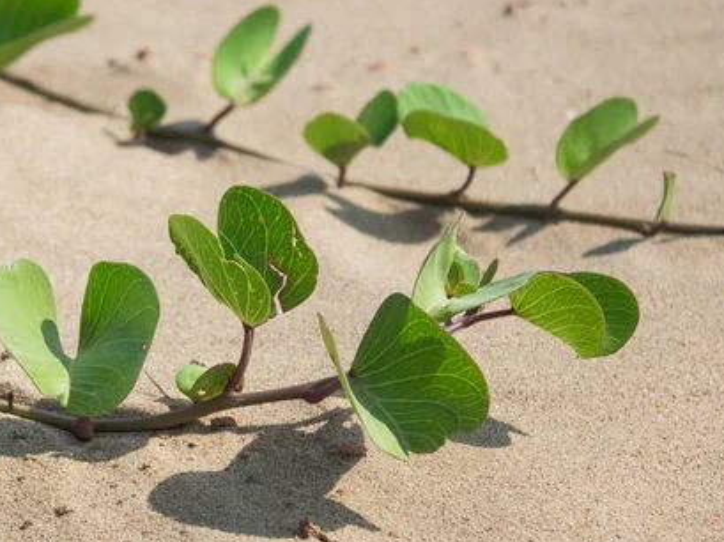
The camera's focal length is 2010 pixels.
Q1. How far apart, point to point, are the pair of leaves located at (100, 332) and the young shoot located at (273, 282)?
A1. 6.4 centimetres

